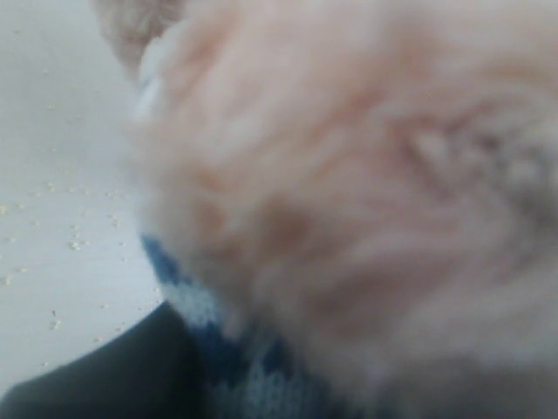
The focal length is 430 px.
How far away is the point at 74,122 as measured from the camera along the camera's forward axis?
8.23 inches

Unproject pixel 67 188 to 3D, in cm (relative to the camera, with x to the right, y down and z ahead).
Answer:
(-9.8, -0.1, 20.1)

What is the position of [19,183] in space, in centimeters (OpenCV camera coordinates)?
(-10.9, -0.3, 18.4)

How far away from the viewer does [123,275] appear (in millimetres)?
220

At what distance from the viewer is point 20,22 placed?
7.62 inches

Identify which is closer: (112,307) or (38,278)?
(38,278)

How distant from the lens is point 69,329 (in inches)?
7.56

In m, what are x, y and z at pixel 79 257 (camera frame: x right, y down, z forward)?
(-0.092, 0.032, 0.201)

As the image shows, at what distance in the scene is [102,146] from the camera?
8.67 inches

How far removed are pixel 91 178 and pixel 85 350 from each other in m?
0.08

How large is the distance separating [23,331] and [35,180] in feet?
0.21

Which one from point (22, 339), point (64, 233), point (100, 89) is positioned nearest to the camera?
point (22, 339)

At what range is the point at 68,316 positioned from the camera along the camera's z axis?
193mm

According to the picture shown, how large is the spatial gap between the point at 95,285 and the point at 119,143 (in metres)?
0.07

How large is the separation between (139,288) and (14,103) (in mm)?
105

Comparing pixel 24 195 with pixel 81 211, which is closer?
pixel 24 195

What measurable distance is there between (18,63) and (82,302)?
4.34 inches

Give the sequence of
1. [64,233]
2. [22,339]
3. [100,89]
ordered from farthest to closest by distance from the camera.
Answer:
[100,89], [64,233], [22,339]

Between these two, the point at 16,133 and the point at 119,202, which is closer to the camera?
the point at 16,133

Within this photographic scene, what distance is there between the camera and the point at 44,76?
7.87 inches

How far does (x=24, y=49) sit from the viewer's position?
0.635ft

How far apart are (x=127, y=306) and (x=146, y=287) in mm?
15

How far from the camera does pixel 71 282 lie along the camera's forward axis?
0.644 feet
